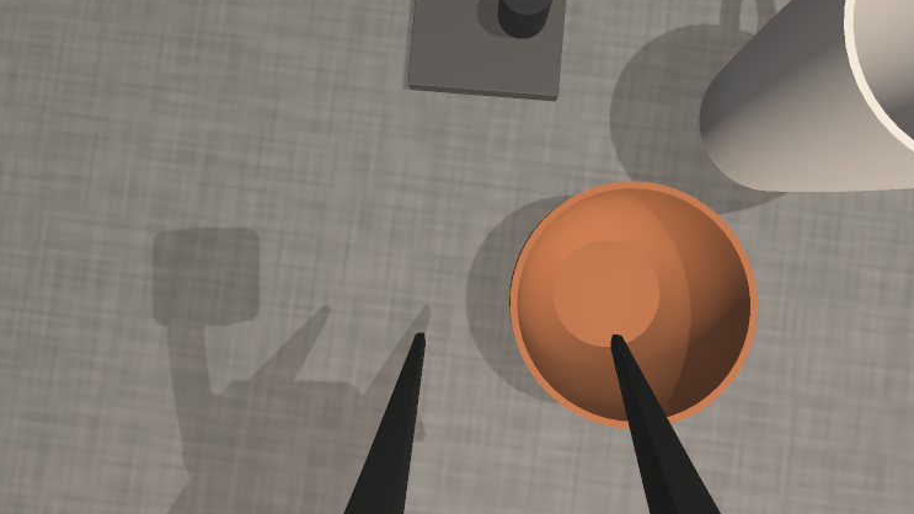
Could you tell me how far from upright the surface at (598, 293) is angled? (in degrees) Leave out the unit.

90

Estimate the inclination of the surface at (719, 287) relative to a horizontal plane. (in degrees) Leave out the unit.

71

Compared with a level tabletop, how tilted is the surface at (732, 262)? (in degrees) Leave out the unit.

87

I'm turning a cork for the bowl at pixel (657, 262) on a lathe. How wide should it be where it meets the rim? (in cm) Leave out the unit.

10.5

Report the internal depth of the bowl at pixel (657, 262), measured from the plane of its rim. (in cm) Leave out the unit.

4.6

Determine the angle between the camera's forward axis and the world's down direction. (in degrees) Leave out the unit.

3

